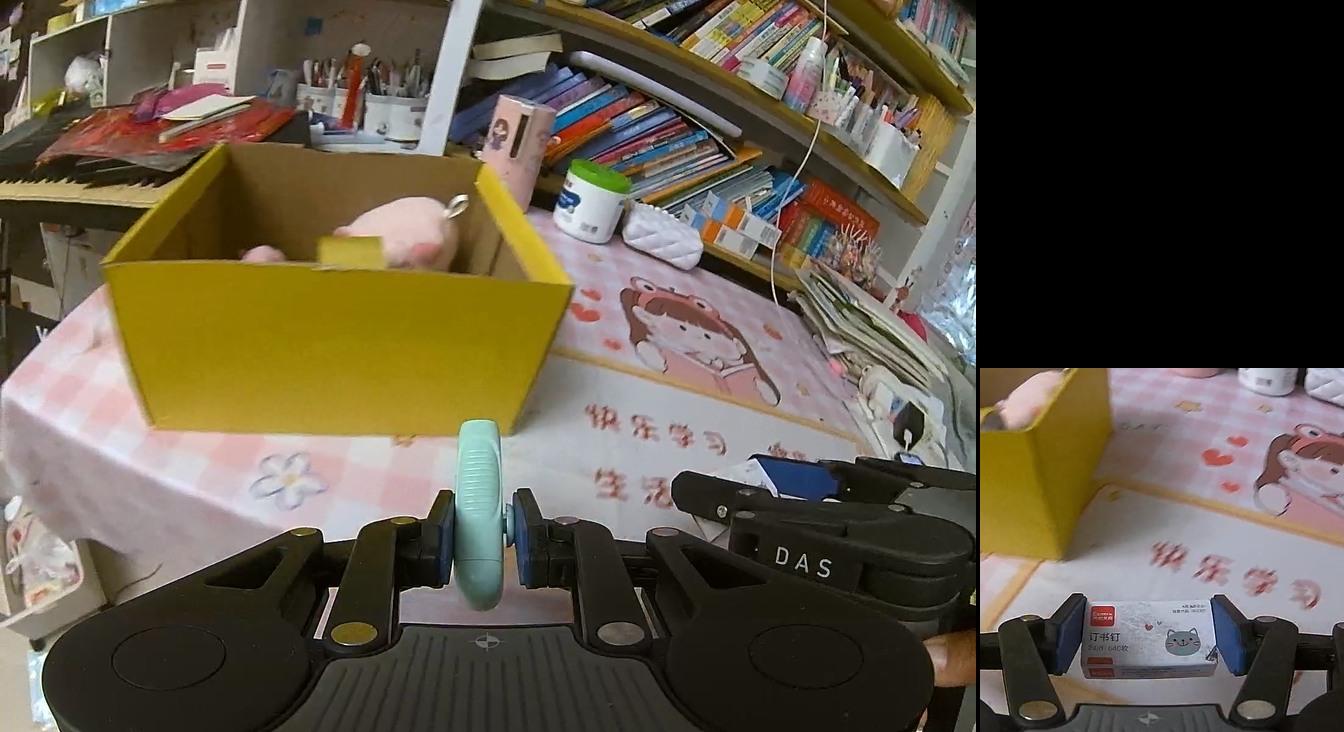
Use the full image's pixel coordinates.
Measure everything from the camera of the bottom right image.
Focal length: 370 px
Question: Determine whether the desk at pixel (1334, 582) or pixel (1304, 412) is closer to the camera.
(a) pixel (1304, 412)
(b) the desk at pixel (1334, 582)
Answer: b

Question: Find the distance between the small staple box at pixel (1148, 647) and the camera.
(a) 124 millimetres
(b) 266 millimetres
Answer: a

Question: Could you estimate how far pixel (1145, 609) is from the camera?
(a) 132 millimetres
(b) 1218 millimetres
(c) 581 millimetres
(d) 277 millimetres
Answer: a

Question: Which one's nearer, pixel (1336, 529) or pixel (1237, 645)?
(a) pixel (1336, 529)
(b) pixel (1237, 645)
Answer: b

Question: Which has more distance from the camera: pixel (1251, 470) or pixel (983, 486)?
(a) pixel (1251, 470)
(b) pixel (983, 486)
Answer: a

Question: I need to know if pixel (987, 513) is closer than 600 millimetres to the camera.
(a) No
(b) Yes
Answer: b

